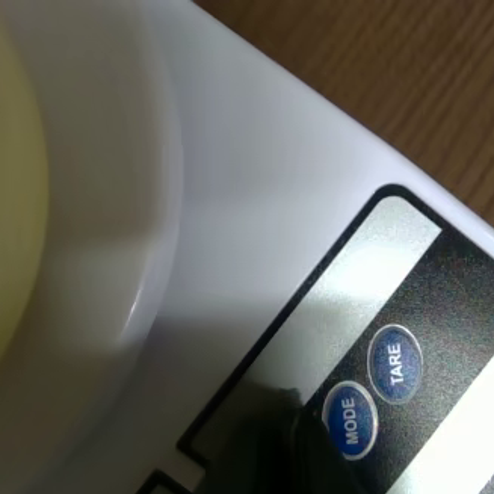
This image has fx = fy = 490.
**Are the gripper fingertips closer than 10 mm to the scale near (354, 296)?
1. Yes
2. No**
2.

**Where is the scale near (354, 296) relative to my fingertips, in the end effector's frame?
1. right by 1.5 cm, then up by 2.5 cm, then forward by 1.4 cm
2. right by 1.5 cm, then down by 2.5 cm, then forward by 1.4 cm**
1.

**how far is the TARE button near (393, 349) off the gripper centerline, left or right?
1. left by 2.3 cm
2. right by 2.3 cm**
2.

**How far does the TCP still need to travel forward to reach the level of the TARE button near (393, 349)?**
0.9 cm

